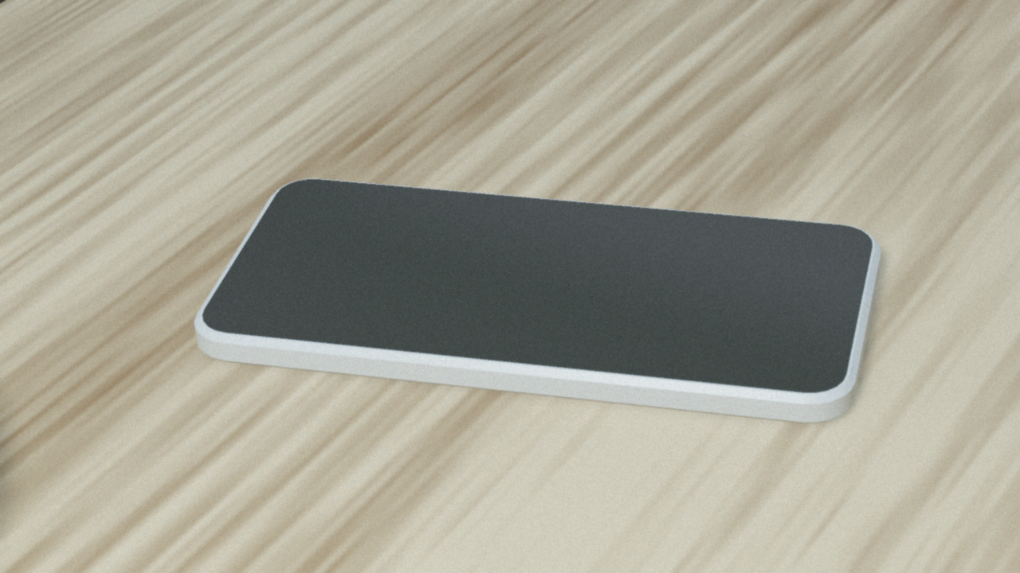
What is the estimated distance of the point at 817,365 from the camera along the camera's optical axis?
513 mm

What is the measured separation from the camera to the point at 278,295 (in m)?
0.547

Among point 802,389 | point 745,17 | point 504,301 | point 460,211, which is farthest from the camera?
point 745,17

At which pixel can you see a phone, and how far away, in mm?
(551, 298), 540 mm

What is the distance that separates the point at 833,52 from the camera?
2.154 ft

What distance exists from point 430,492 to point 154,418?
0.071 m

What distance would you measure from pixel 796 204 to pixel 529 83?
9.8 cm

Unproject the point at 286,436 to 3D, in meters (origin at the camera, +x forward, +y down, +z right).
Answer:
(0.513, 0.034, -0.050)

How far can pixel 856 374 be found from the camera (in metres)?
0.512

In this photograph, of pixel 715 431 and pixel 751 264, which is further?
pixel 751 264

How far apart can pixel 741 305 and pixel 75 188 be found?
0.189m

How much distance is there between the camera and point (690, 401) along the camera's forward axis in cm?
51.1

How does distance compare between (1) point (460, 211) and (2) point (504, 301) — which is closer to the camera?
(2) point (504, 301)

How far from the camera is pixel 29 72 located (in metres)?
0.667

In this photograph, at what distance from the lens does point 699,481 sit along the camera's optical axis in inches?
19.40

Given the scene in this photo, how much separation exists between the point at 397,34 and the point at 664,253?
0.515ft

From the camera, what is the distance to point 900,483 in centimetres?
48.9

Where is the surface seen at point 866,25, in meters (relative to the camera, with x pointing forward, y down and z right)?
(0.669, -0.077, 0.105)
